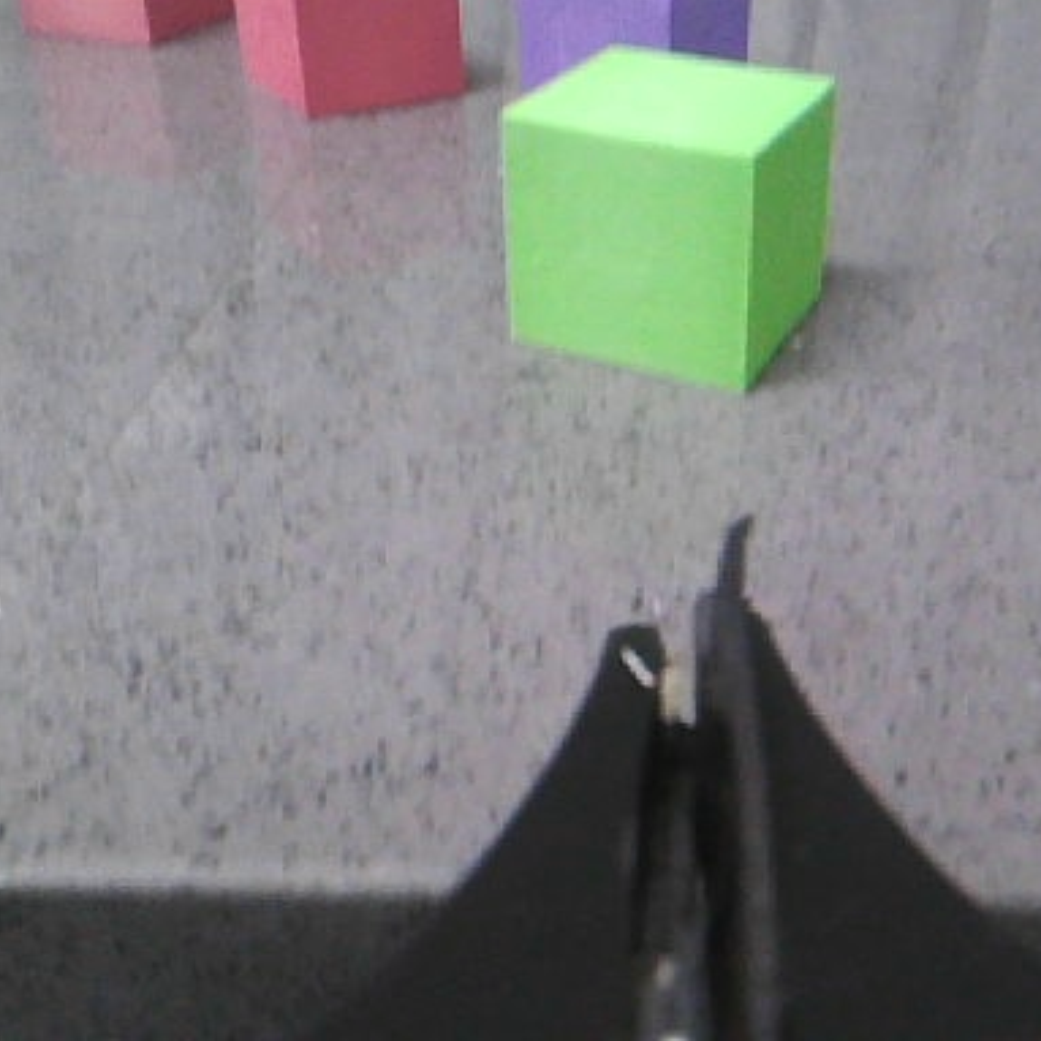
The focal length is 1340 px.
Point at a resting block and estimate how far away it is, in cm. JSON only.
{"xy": [664, 172], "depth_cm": 28.9}
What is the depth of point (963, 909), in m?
0.072
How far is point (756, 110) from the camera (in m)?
0.305
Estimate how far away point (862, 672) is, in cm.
22.6
